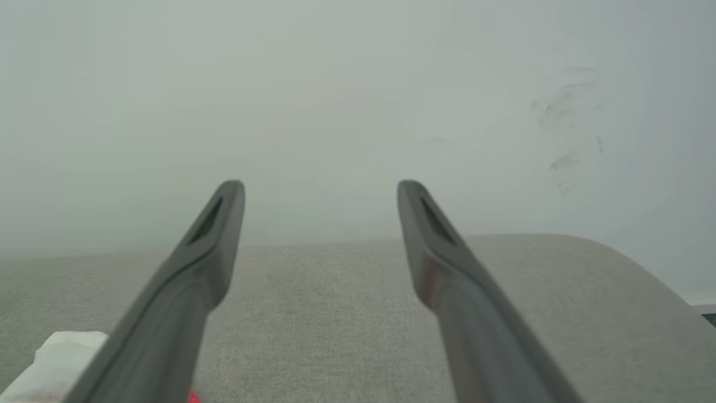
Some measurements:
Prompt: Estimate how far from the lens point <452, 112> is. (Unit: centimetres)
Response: Approximately 59.8 cm.

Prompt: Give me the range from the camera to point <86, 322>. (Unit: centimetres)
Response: Approximately 35.0 cm.

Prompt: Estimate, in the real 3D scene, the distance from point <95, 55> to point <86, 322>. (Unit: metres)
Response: Approximately 0.410 m.

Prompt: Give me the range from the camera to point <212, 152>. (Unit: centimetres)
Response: Approximately 60.3 cm.

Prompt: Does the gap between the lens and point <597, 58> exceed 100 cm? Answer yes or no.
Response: No.

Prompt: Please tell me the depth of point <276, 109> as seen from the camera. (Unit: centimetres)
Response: Approximately 58.0 cm.

